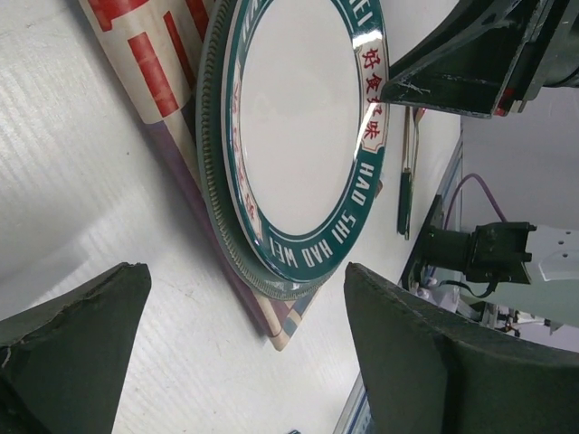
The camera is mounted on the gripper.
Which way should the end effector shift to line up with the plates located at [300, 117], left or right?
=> right
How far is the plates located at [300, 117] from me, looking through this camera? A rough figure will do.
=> 0.24 m
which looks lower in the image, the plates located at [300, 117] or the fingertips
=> the fingertips
